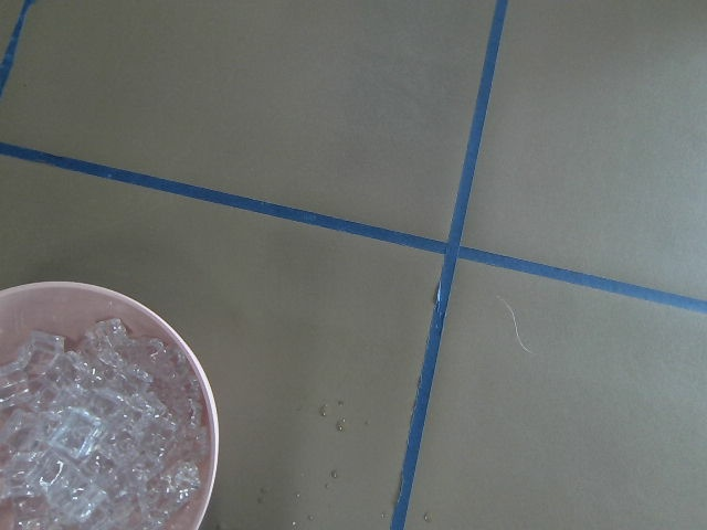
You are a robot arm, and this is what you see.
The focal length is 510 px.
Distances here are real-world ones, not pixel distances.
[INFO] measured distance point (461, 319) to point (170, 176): 26.6 cm
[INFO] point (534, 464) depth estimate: 39.8 cm
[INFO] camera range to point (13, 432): 34.8 cm
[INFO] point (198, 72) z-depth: 43.7 cm
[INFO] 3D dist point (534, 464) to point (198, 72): 42.3 cm
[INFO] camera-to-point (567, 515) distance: 39.4 cm
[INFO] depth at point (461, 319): 41.3 cm
